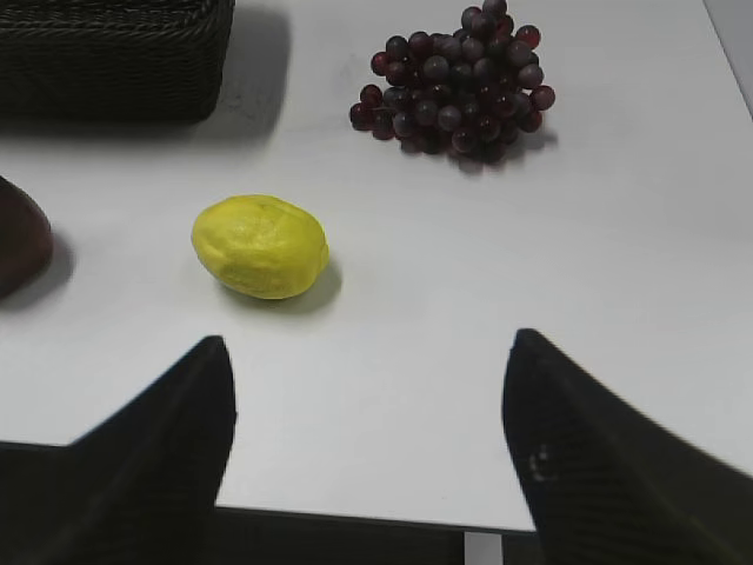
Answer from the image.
How wide is the yellow lemon where the fingers would close on it? Report lengths in cm. Answer: 8.8
